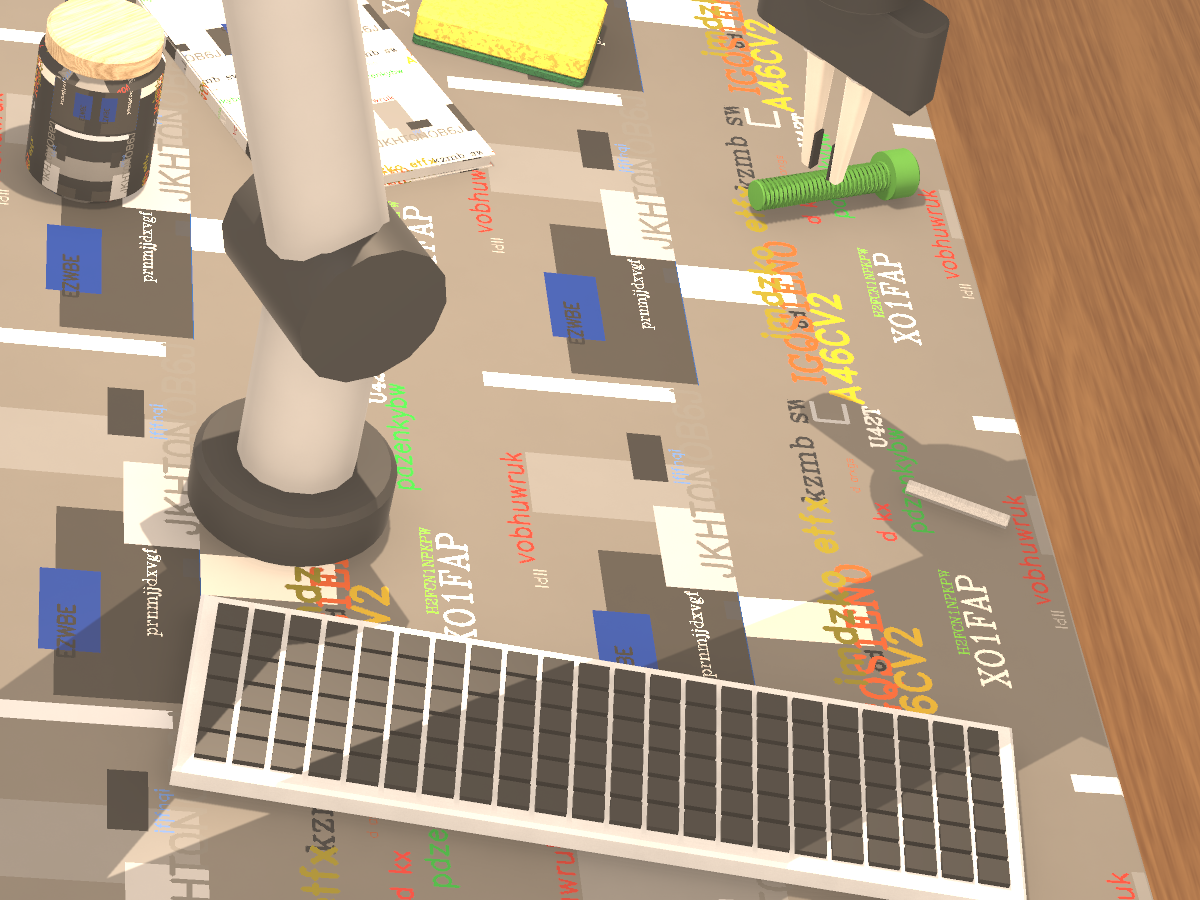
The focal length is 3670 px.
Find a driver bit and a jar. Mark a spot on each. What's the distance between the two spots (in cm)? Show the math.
Driver bit: at (957, 504), depth ≈ 209.5 cm
Jar: at (96, 100), depth ≈ 210.3 cm
Offset in the image plane ≈ 54.4 cm
Depth offset = 210.3 − 209.5 = 0.8 cm
Straight-line distance = √(offset in the image plane² + depth offset²) = √(54.4² + 0.8²) = 54.4 cm
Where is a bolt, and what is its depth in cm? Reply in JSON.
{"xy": [859, 179], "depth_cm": 229.7}
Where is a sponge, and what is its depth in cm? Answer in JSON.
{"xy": [516, 34], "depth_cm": 234.0}
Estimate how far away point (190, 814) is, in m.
1.801
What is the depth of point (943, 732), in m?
1.929
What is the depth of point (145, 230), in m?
2.149
